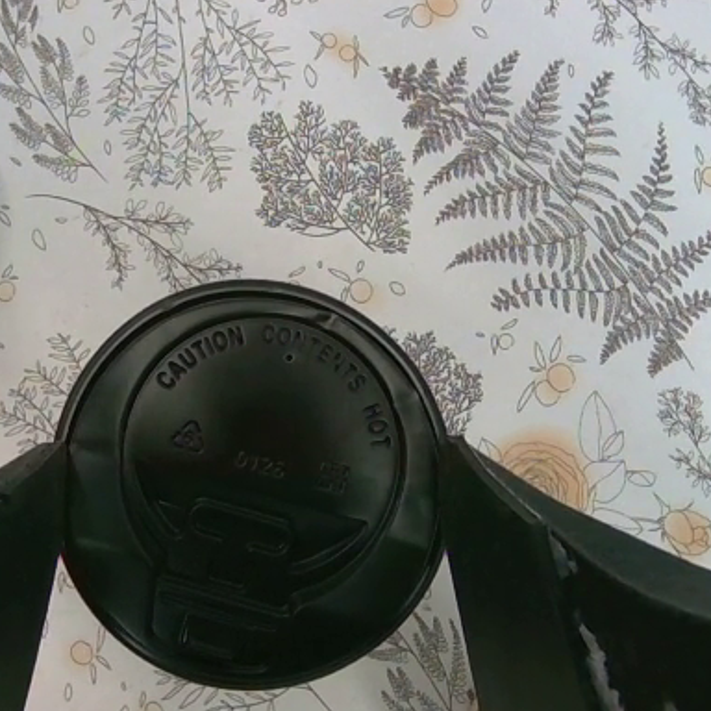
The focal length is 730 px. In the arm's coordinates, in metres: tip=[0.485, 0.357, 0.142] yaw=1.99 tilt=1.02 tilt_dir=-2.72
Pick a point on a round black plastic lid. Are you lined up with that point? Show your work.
Round black plastic lid: pixel (250, 432)
Spot straight below the gripper: (255, 460)
Error right in the picture ~ -0.002 m
Error up in the picture ~ 0.006 m
Picture right, in the arm's axes = (cos(yaw), sin(yaw)) = (cos(1.99), sin(1.99)) = (-0.407, 0.913)
Picture up, in the arm's axes = (-sin(yaw), cos(yaw)) = (-0.913, -0.407)
Move = error right * picture right + error up * picture up = -0.002 * (-0.407, 0.913) + 0.006 * (-0.913, -0.407) = (-0.005, -0.004) m
New position = tip + move = (0.485, 0.357) + (-0.005, -0.004) = (0.480, 0.353) m
Length of the move = sqrt((-0.005)**2 + (-0.004)**2) = 0.006 m
Lined up (within 0.02 m)? 0.006 < 0.02, so yes
